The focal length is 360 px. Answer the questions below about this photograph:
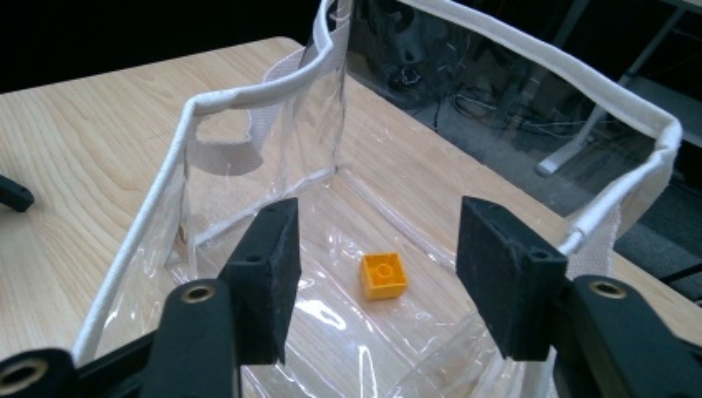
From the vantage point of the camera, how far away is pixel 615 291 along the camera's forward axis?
0.064 m

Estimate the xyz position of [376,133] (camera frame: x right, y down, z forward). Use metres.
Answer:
(0.034, -0.084, 0.459)

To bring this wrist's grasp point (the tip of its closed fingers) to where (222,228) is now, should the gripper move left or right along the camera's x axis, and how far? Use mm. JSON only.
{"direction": "left", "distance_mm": 122}

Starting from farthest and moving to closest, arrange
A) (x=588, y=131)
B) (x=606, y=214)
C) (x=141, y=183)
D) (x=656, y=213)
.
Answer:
(x=656, y=213) > (x=141, y=183) > (x=588, y=131) > (x=606, y=214)

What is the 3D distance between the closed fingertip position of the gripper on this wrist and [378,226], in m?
0.241

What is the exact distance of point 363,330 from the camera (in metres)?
0.277

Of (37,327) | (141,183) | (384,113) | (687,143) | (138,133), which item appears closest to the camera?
(37,327)

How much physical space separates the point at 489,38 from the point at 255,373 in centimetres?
26.5

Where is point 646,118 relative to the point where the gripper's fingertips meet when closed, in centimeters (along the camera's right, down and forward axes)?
(11.2, -3.9, 3.3)

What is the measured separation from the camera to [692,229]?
148.9 centimetres

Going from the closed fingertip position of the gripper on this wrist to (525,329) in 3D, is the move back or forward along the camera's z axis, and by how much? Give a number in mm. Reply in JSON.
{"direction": "back", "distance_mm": 41}

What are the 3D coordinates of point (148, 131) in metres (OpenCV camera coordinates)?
(-0.223, -0.074, 0.395)

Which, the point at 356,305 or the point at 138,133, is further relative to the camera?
the point at 138,133

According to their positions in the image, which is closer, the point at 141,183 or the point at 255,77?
the point at 141,183

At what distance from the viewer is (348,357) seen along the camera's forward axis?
0.261 meters

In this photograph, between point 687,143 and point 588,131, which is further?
point 687,143

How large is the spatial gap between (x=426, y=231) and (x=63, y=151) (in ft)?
1.210

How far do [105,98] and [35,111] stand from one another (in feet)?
0.219

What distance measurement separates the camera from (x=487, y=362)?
0.892 ft

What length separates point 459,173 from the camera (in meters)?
0.431

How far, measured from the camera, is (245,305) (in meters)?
0.069

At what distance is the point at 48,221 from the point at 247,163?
242mm

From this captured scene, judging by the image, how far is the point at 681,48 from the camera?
144.0 cm

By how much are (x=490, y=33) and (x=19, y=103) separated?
1.585ft

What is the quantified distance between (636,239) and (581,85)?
1595 millimetres

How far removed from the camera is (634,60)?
1.529 m

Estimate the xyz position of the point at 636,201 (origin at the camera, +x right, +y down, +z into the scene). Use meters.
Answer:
(0.129, 0.001, 0.161)
